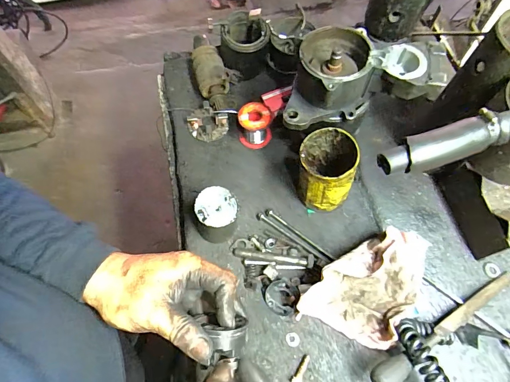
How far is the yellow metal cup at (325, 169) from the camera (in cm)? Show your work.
Opposite edges: (329, 127), (329, 211)
Real size ≈ 11.8 cm
Size in pixels = 211 - 127 = 84 px
Focal length ≈ 340 px
Depth = focal length * real size / size in pixels = 340 * 11.8 / 84 = 47.8 cm
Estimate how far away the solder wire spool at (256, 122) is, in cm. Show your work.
Opposite edges: (254, 102), (254, 149)
Real size ≈ 7.6 cm
Size in pixels = 149 - 102 = 47 px
Depth = focal length * real size / size in pixels = 340 * 7.6 / 47 = 55.0 cm
